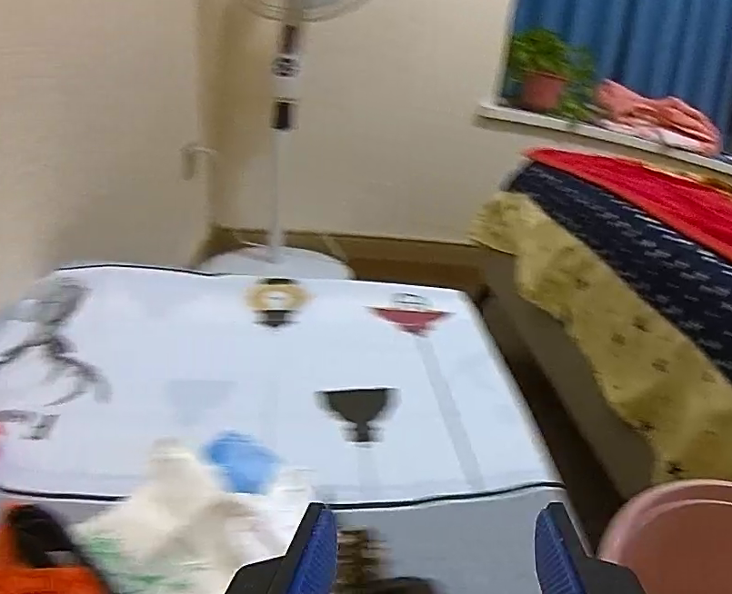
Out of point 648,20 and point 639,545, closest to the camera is point 639,545.
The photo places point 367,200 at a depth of 161 centimeters.
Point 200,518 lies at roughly 25 centimeters from the camera.
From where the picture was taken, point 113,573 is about 22 centimeters away.
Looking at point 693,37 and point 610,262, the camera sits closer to point 610,262.
